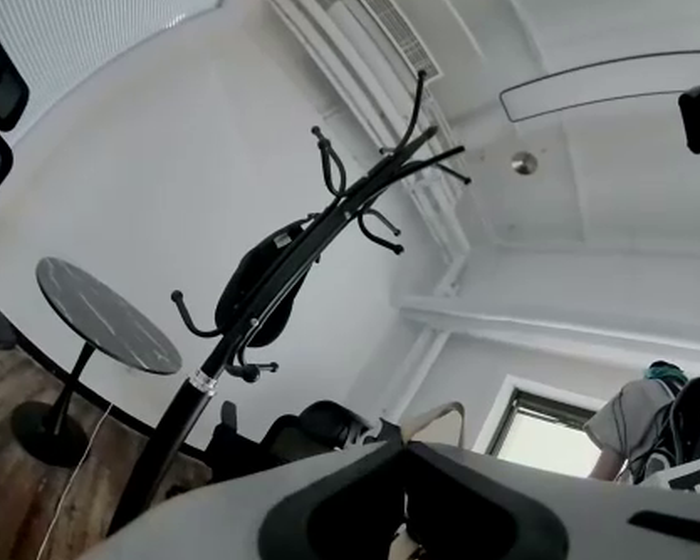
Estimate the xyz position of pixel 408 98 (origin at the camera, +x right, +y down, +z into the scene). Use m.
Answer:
(0.382, -1.389, 1.713)

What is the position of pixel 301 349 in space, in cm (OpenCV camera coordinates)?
(-38.5, 52.7, 192.3)

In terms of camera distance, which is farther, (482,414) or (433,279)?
(433,279)

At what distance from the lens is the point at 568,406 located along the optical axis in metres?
1.273

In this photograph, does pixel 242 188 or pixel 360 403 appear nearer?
pixel 242 188

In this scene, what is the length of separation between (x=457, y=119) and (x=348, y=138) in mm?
983

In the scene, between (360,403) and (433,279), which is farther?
(433,279)

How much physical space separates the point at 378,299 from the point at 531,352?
1414 millimetres

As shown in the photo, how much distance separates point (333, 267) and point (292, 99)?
1412mm

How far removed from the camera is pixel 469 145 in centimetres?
210.8

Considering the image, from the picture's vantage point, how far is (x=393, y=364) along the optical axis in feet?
7.156

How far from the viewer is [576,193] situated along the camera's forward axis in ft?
5.370

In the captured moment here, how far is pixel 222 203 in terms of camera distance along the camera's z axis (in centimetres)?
166.5

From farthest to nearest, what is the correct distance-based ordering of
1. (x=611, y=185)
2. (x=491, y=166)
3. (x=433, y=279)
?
(x=433, y=279), (x=491, y=166), (x=611, y=185)

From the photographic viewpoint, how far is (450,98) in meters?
1.895

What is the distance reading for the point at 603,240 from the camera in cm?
164.5

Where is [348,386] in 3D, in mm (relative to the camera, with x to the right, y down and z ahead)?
(-36, 938, 2129)

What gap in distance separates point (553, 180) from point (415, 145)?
2043 mm

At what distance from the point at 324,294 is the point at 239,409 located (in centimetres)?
107.6

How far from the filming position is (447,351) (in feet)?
6.895

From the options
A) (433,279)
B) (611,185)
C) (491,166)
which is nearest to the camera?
(611,185)

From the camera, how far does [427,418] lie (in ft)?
0.332

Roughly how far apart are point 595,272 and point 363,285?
6.731 feet
